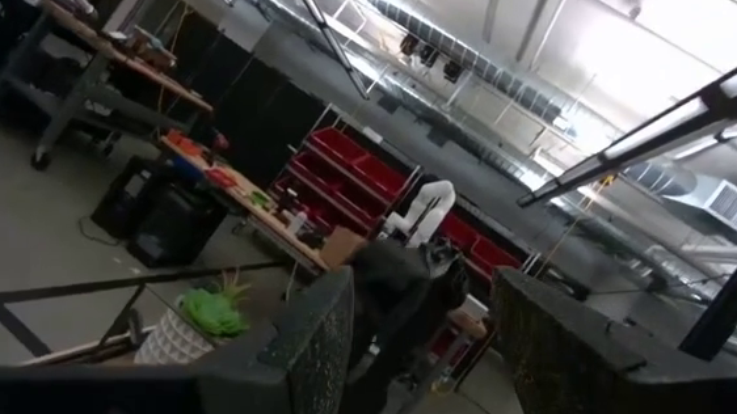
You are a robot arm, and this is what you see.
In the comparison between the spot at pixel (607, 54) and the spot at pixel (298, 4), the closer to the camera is the spot at pixel (607, 54).
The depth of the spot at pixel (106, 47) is 3.3 metres.
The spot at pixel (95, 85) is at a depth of 3.4 metres.
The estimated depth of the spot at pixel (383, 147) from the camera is 5.1 metres.
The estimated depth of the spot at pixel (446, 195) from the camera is 2.7 metres.
